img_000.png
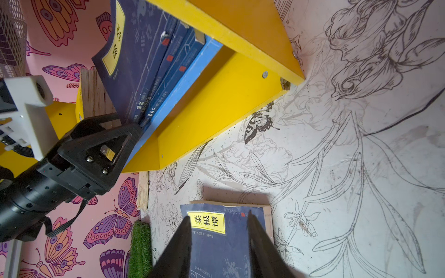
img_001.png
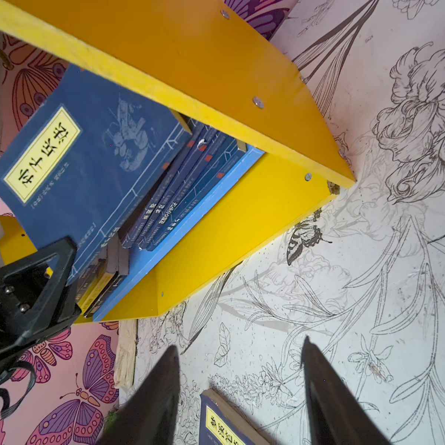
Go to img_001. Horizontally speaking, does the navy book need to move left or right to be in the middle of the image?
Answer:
right
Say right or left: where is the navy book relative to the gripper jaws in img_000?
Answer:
left
